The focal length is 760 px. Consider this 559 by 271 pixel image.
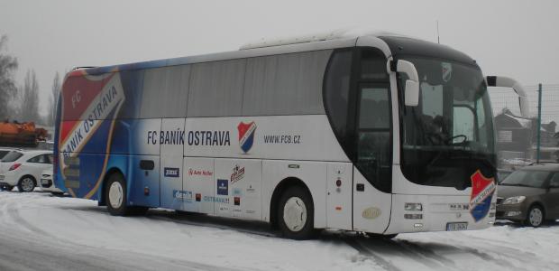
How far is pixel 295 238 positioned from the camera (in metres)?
13.6

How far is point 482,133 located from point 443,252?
2.15 meters

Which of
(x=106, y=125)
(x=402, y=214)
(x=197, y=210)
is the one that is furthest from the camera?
(x=106, y=125)

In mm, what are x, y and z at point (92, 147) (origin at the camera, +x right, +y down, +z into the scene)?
(-4784, 311, 19391)

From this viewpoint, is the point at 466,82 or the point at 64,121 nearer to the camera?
the point at 466,82

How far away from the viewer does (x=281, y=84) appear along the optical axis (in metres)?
14.2

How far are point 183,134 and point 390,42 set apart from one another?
5.83 metres

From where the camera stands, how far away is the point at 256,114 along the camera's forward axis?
576 inches

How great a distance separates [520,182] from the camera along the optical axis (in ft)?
66.0

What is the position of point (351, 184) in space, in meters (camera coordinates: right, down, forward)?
(1.19, 0.82, 12.59)

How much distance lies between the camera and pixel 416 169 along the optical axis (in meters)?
12.0

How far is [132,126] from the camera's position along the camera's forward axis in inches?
713

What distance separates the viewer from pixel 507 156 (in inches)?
998

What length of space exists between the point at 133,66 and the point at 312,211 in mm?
7214

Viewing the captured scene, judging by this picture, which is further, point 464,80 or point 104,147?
point 104,147

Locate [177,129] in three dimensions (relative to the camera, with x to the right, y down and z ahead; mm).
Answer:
(-2258, -129, 16734)

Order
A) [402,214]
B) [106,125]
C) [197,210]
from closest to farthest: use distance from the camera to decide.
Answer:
[402,214] → [197,210] → [106,125]

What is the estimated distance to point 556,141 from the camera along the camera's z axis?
2583 cm

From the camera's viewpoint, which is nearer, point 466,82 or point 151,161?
point 466,82

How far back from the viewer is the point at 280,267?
10281 millimetres

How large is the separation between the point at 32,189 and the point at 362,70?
20.3 meters

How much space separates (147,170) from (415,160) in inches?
297

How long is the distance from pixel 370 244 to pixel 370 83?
9.73 feet
